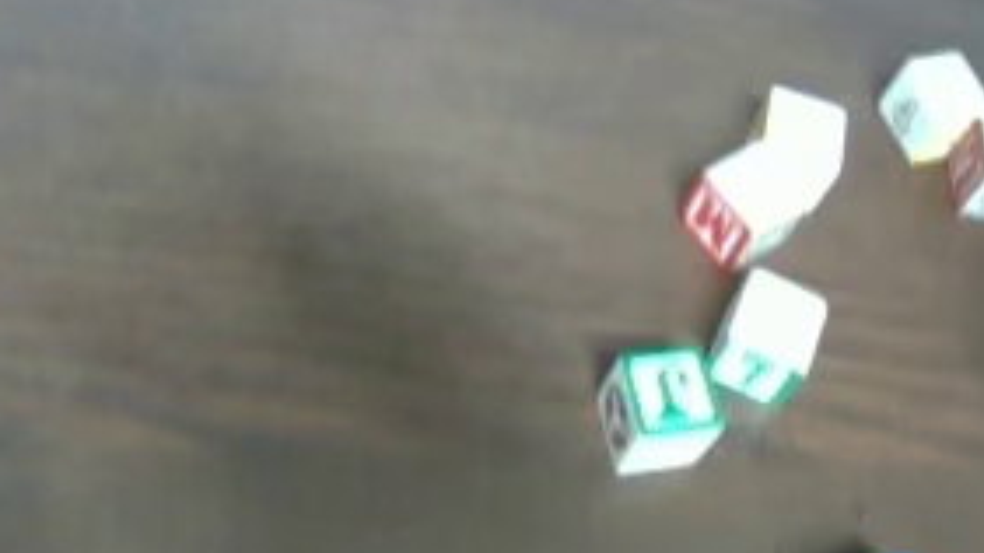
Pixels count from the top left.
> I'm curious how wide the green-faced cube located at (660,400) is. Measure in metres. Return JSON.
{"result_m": 0.04}
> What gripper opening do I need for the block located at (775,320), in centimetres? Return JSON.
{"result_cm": 3}
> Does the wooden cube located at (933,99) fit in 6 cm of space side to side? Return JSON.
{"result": true}
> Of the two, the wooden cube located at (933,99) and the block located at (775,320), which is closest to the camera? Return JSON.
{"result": "block"}
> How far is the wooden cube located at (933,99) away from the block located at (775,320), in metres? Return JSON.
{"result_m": 0.14}
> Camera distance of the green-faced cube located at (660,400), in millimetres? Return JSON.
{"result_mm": 361}
